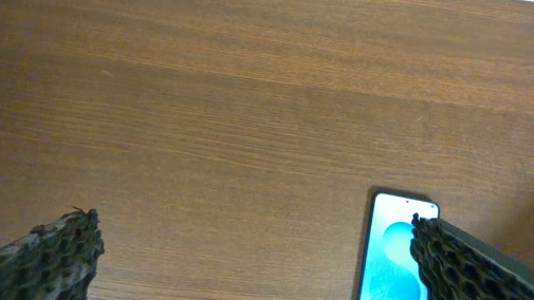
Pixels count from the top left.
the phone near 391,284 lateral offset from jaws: Right by 14.2 cm
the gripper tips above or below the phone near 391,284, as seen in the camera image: Above
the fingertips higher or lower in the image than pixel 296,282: Higher
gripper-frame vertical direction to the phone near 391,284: Down
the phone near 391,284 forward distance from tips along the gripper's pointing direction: 18.6 cm
